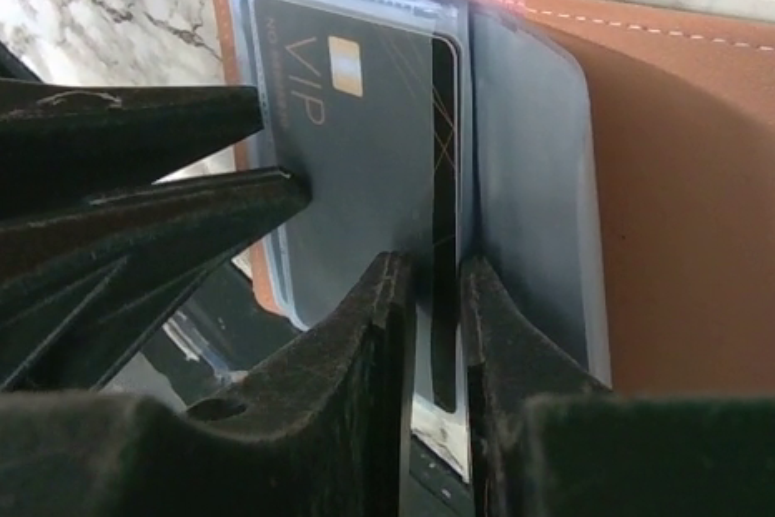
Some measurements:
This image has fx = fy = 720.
<question>Tell me the sideways offset of the tan-brown card holder seen at (x=752, y=206) relative to the end effector.</question>
<answer>4.6 cm to the right</answer>
<question>Need the left-right offset of the dark credit card marked VIP seen at (x=355, y=157) wrt the fingertips.</question>
<answer>1.8 cm to the left</answer>
